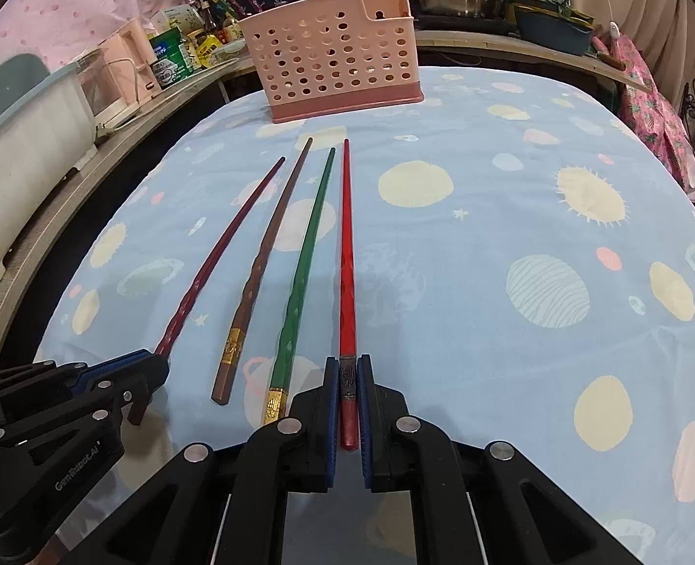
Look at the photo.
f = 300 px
Give the 3D distance separating the surface at (246, 193) and the surface at (365, 327). No need to be exact. Answer: 16 cm
Give the 3D distance separating the surface at (398, 264) and the surface at (195, 75). No need to be exact. Answer: 76 cm
Give the 3D distance separating the surface at (575, 258) and the surface at (369, 274). No need to be exact. Answer: 12 cm
What's the distance from my viewpoint to the surface at (246, 193)? No need to be exact. Answer: 23 cm
Range to the surface at (191, 89)? No need to be exact. Answer: 42 cm
Taking the surface at (398, 264) as the reference, how far behind it is the surface at (195, 75) in depth? No need to be exact. Answer: 39 cm
